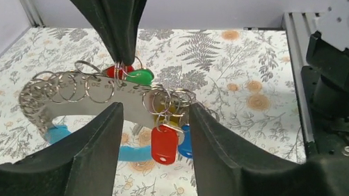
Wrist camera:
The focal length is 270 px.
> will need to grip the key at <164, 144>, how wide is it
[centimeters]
2.2
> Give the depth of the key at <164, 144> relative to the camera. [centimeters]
21.9
